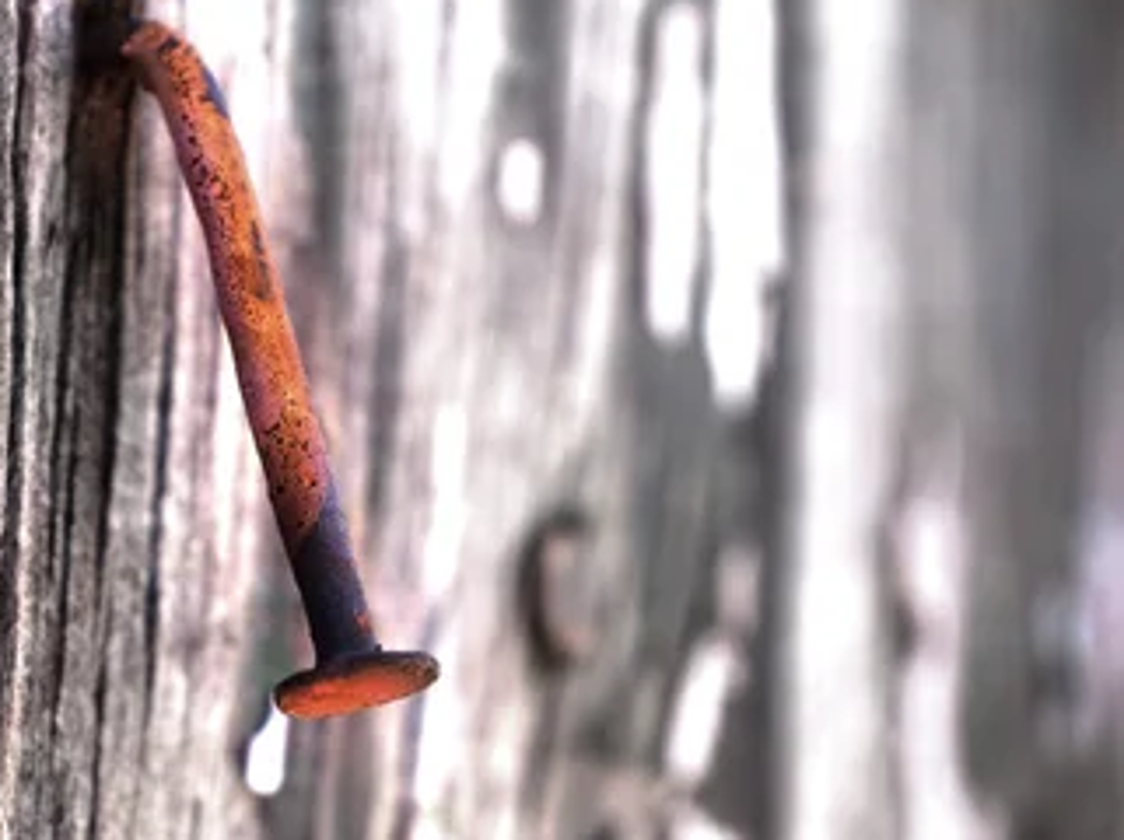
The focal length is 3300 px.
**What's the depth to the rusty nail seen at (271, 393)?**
16.6 cm from the camera.

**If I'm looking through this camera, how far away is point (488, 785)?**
It's roughly 21.3 cm from the lens.

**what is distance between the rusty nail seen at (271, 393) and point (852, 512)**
Somewhere around 9.2 cm.

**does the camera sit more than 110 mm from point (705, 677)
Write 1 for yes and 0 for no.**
1

